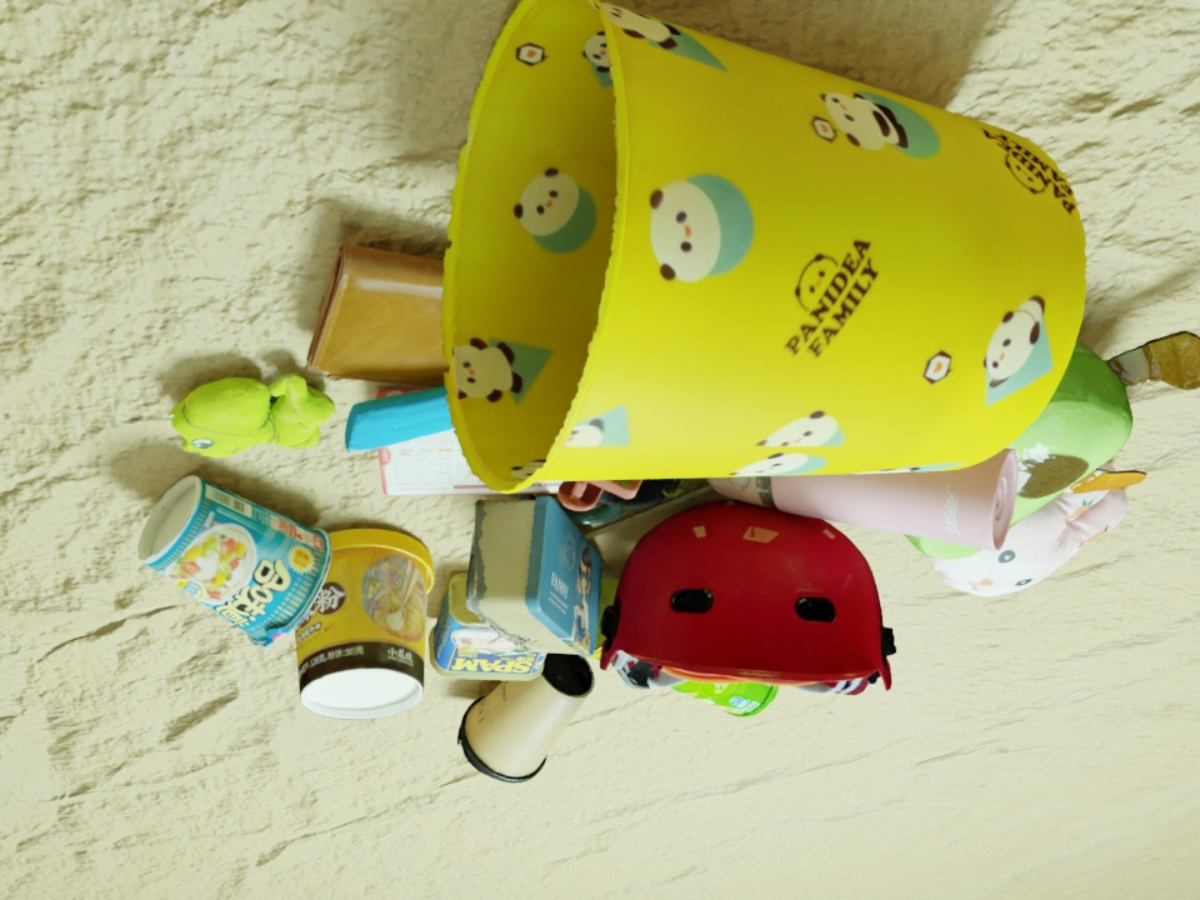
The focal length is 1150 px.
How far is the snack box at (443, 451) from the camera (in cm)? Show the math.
Edge pixels: (382, 487), (557, 483)
True size across the view ≈ 11.9 cm
Size in pixels = √((557 − 382)² + (487 − 483)²) = 175 px
Distance = focal length × true size ÷ size in pixels = 1150 × 11.9 ÷ 175 = 78.2 cm
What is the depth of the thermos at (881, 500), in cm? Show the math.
Edge pixels: (711, 487), (1017, 457)
True size across the view ≈ 20.3 cm
Size in pixels = √((1017 − 711)² + (487 − 457)²) = 307 px
Distance = focal length × true size ÷ size in pixels = 1150 × 20.3 ÷ 307 = 76.0 cm
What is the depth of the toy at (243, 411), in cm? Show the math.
Edge pixels: (171, 424), (333, 404)
True size across the view ≈ 10.7 cm
Size in pixels = √((333 − 171)² + (424 − 404)²) = 163 px
Distance = focal length × true size ÷ size in pixels = 1150 × 10.7 ÷ 163 = 75.5 cm
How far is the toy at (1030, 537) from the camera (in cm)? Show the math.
Edge pixels: (950, 587), (1128, 497)
True size across the view ≈ 16.2 cm
Size in pixels = √((1128 − 950)² + (587 − 497)²) = 199 px
Distance = focal length × true size ÷ size in pixels = 1150 × 16.2 ÷ 199 = 93.6 cm
